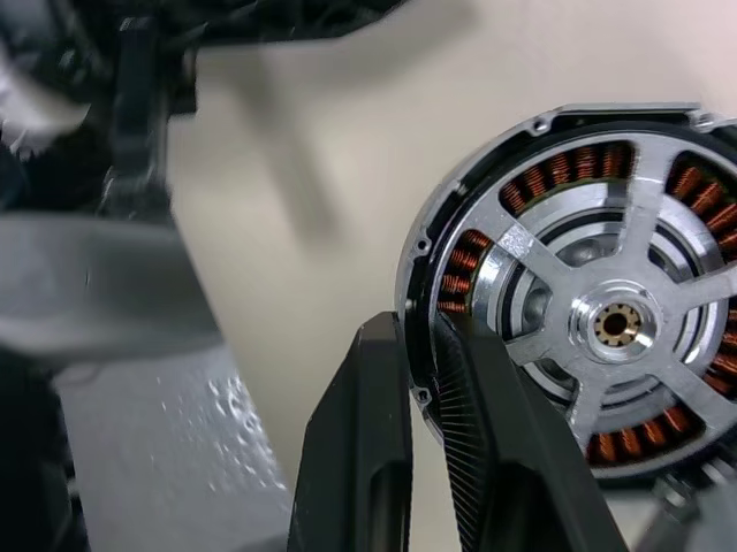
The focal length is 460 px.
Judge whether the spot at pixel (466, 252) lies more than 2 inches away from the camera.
yes

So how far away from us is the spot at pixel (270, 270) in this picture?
Estimated at 6.6 inches.

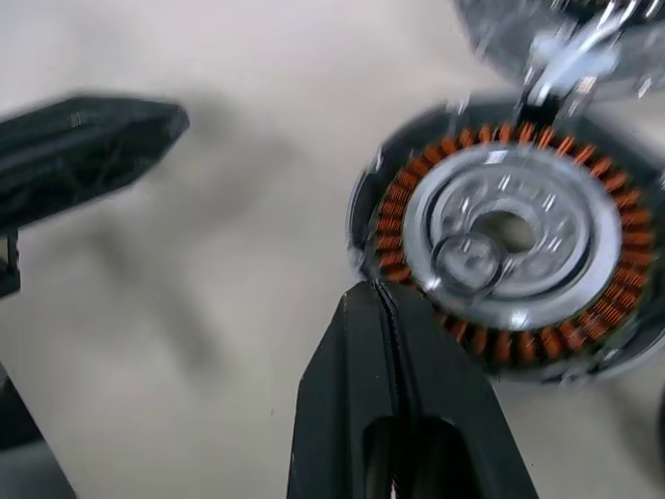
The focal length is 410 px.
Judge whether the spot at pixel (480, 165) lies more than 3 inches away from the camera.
yes

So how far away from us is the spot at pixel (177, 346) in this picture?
Estimated at 6.3 inches.

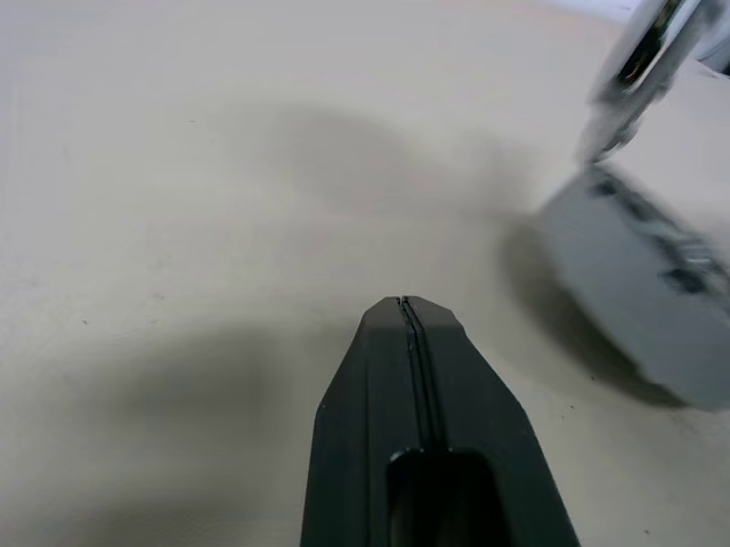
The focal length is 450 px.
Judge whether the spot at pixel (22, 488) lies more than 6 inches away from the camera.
no

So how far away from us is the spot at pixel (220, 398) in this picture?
Estimated at 4.4 inches.

